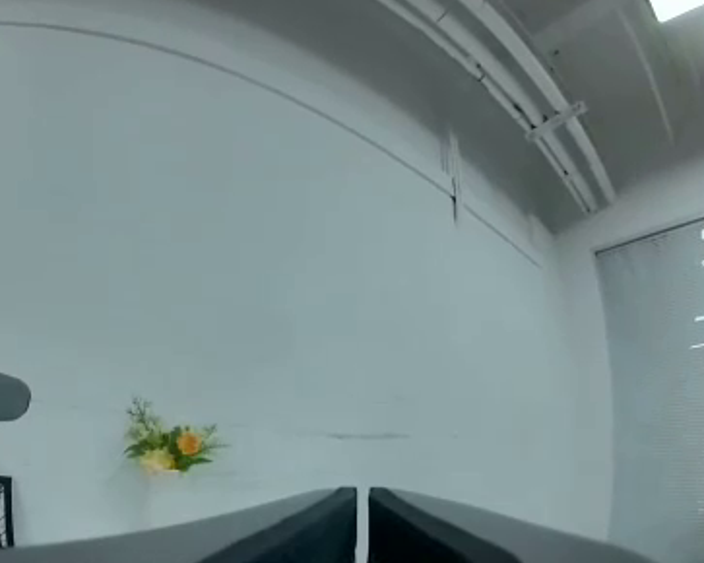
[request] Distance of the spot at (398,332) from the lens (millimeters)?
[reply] 935
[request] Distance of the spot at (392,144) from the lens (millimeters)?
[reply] 1285
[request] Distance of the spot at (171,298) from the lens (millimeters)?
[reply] 615
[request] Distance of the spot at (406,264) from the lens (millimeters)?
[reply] 1059
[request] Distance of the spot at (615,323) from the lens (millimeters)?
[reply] 1626
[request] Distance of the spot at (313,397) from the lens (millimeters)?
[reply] 707
